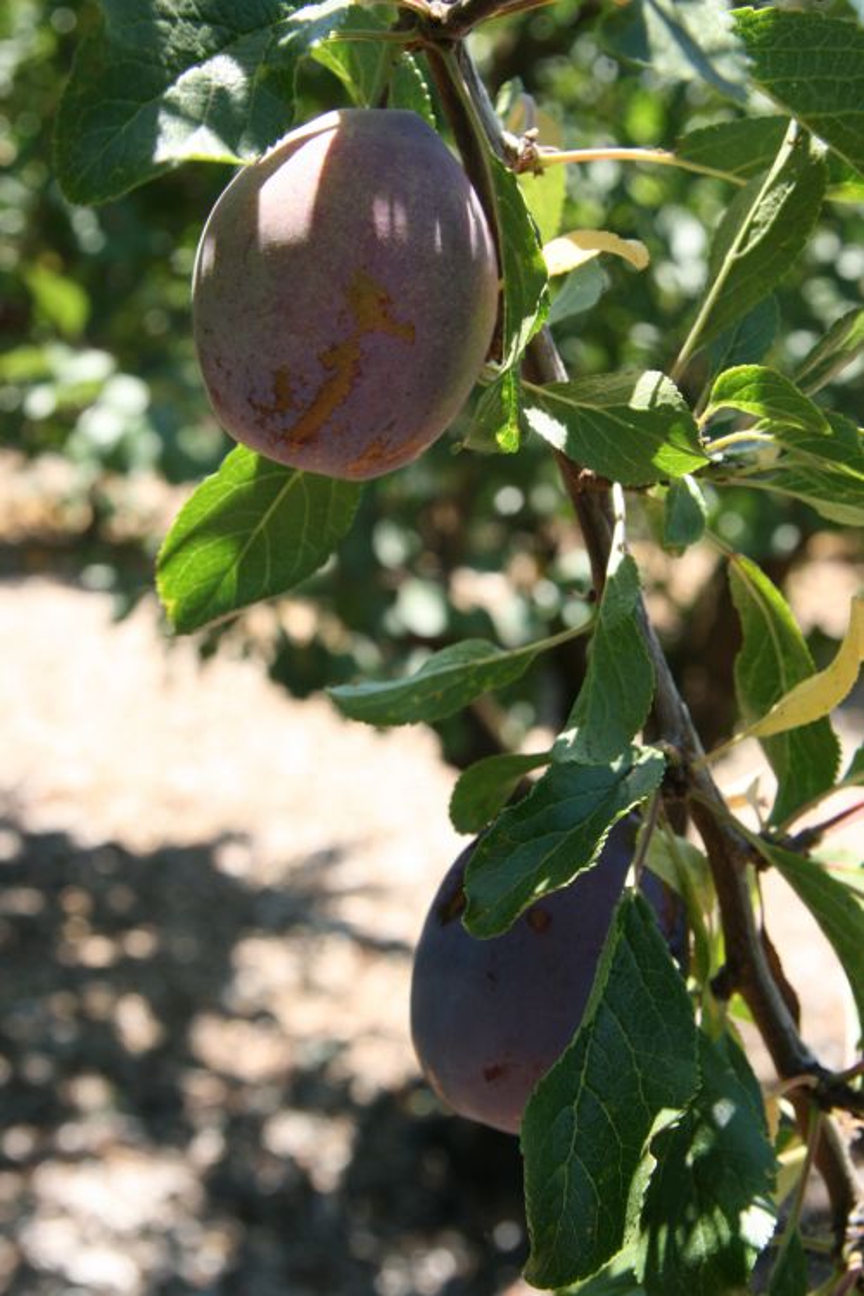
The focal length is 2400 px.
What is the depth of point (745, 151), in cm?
41.3
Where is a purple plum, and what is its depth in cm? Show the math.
Position in the image: (344, 296)
Edge pixels: (313, 469), (382, 109)
Size in the image = sqrt((382 - 313)**2 + (469 - 109)**2) = 367 px
Actual size ~ 5.4 cm
Distance from the camera = focal length * actual size / size in the image = 2400 * 5.4 / 367 = 35.3 cm
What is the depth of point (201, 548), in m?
0.424
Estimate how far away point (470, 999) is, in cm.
42.3
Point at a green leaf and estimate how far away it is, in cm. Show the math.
Position in the image: (771, 681)
Edge pixels: (740, 557), (806, 799)
Size in the image = sqrt((806 - 740)**2 + (799 - 557)**2) = 251 px
Actual size ~ 4.6 cm
Distance from the camera = focal length * actual size / size in the image = 2400 * 4.6 / 251 = 44.0 cm
